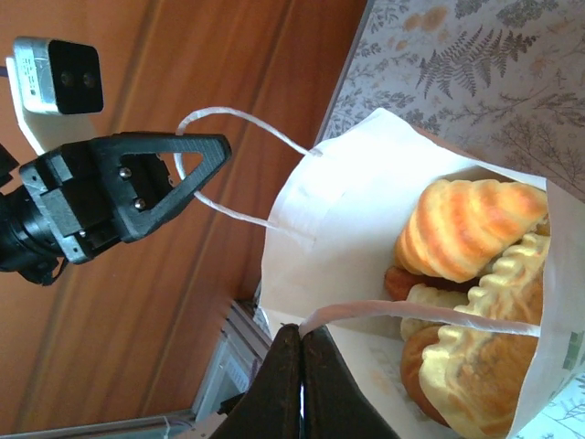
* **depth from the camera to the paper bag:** 29.3 centimeters
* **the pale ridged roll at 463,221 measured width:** 8.8 centimeters
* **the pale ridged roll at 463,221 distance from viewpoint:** 24.7 centimeters
